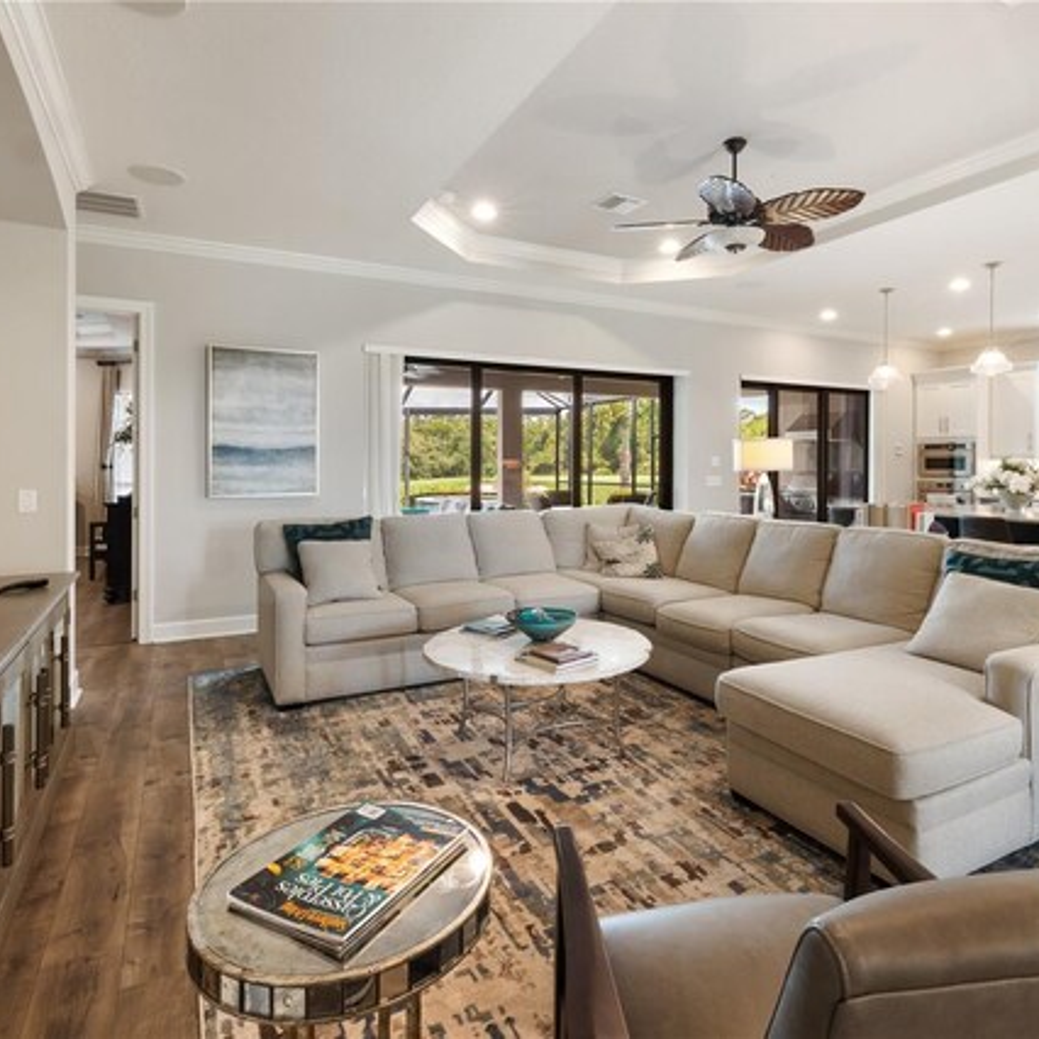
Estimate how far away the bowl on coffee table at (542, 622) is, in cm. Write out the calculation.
Edges: (507, 619), (577, 619)
Physical size: about 30.8 cm
Size in the image = 577 - 507 = 70 px
Focal length: about 720 px
Depth = focal length * physical size / size in the image = 720 * 30.8 / 70 = 316.8 cm
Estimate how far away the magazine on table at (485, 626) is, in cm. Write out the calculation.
Edges: (461, 631), (512, 623)
Physical size: about 24.6 cm
Size in the image = sqrt((512 - 461)^2 + (631 - 623)^2) = 52 px
Depth = focal length * physical size / size in the image = 720 * 24.6 / 52 = 340.6 cm
